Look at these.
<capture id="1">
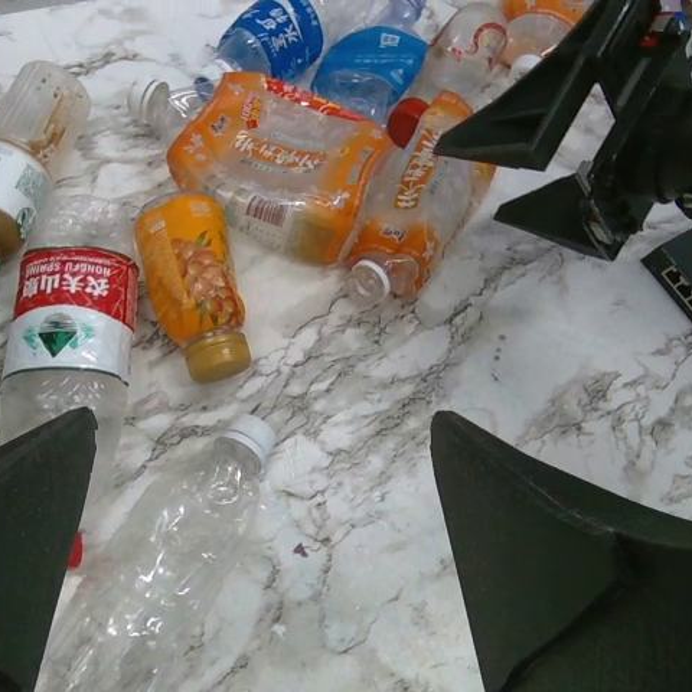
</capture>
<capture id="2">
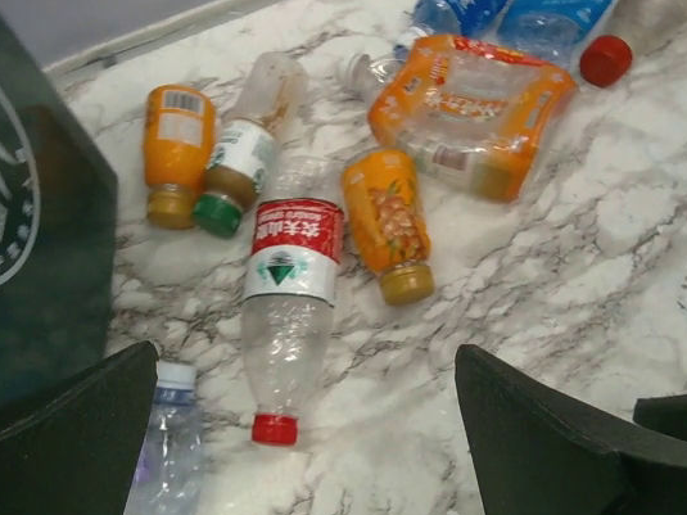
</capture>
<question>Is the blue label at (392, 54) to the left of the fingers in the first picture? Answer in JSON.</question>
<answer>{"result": false}</answer>
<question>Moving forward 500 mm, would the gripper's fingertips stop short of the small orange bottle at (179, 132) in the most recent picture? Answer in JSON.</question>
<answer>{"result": false}</answer>
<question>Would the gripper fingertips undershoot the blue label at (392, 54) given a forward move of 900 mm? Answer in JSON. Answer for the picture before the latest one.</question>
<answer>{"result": false}</answer>
